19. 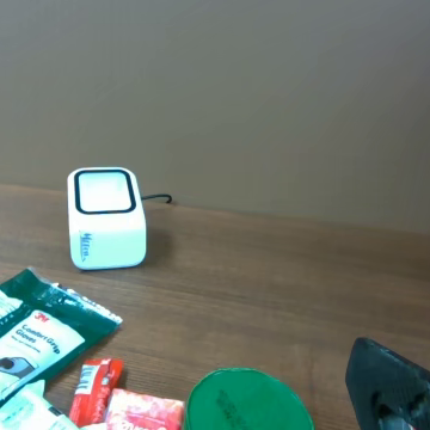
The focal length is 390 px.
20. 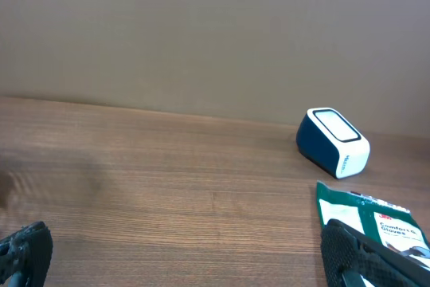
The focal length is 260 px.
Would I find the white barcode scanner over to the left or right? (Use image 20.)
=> right
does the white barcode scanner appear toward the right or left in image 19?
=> left
